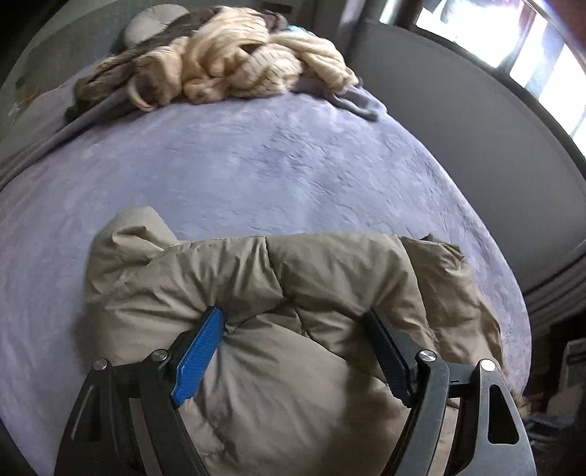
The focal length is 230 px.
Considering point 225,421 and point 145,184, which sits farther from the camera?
point 145,184

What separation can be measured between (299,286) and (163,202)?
0.709ft

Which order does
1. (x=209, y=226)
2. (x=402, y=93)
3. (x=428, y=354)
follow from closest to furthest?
(x=428, y=354), (x=209, y=226), (x=402, y=93)

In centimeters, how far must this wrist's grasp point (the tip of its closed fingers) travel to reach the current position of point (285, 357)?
3.6

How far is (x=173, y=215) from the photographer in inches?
9.00

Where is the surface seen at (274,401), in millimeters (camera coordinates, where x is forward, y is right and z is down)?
(86, -10, 69)

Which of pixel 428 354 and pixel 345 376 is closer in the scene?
pixel 428 354

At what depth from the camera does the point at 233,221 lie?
0.243 metres

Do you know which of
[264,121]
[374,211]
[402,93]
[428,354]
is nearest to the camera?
[428,354]

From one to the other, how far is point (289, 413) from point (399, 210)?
1.000 ft

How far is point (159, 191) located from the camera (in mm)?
244

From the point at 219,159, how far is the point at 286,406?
30.8cm

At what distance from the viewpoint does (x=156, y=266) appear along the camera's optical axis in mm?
108

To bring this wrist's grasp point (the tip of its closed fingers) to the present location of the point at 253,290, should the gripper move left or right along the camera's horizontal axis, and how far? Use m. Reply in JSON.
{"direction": "left", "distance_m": 0.020}

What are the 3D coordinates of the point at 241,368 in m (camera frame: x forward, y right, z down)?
(0.098, -0.027, 0.058)

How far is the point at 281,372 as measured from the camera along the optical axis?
0.094 m

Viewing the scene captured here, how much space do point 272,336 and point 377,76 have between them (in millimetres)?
1292

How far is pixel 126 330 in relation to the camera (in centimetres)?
8.7

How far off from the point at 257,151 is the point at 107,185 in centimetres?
23.7

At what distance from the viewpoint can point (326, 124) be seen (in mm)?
390

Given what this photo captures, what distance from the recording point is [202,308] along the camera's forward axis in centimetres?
11.0

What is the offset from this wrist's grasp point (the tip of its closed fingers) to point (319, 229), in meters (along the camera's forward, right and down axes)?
(0.135, 0.029, -0.060)

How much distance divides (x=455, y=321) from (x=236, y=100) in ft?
1.788

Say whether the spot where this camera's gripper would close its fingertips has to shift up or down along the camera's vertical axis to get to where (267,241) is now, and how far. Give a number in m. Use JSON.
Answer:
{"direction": "up", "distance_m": 0.039}

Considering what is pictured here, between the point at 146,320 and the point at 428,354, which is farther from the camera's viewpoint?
the point at 146,320

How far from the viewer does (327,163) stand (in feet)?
1.078

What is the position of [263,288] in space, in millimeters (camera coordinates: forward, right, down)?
(111, -16, 19)
